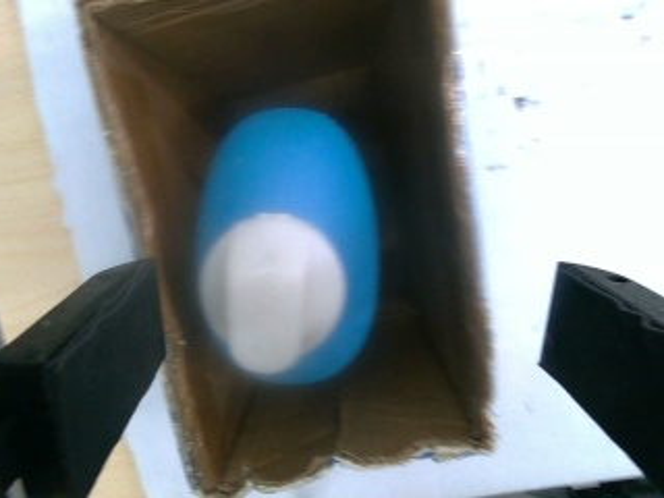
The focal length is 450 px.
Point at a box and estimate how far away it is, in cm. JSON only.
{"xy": [202, 61], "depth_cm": 18.3}
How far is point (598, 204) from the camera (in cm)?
27.8
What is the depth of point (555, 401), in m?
0.30
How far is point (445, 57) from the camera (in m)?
0.12
